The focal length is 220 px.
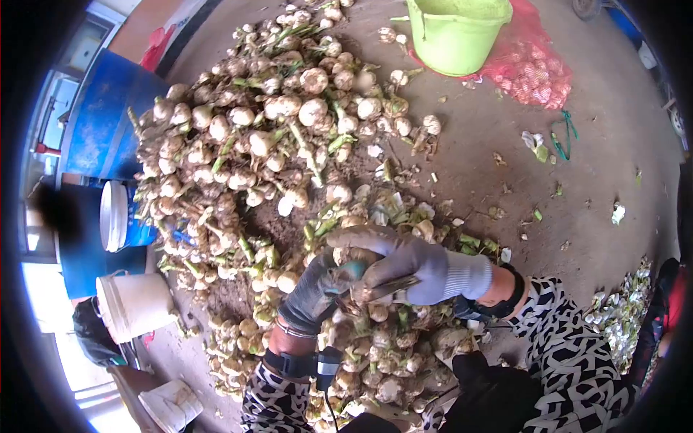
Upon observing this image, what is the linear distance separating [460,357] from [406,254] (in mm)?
418

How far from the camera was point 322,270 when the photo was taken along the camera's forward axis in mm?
280

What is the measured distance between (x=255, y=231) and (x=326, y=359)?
458 millimetres

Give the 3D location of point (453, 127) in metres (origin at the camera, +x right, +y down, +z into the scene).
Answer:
(0.250, -0.222, 0.512)

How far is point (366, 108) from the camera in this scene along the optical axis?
1.543ft

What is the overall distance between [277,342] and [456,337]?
1.341 ft

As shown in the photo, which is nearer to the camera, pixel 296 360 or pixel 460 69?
pixel 296 360

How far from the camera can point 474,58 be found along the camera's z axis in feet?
1.369

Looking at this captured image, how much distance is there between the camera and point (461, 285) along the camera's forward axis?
0.217 m

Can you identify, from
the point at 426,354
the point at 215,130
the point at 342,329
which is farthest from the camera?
the point at 426,354

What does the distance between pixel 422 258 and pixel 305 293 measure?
0.488 feet

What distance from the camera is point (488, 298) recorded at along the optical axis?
0.226 meters

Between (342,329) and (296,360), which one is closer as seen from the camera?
(296,360)

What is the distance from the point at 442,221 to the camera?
511mm

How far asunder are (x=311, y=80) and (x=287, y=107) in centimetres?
8.4

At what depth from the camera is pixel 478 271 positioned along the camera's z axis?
220mm

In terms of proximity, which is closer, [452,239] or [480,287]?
[480,287]

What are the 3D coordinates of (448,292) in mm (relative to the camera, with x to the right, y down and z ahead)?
(99, 86, 217)

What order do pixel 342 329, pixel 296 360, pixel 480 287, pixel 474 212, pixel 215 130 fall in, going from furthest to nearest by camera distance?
pixel 474 212 → pixel 215 130 → pixel 342 329 → pixel 296 360 → pixel 480 287

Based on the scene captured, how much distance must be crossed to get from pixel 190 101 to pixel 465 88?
27.65 inches

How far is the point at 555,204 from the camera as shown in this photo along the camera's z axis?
0.450 m

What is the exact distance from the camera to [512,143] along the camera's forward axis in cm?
48.2

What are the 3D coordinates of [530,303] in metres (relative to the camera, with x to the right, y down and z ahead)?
(0.232, 0.121, 0.211)
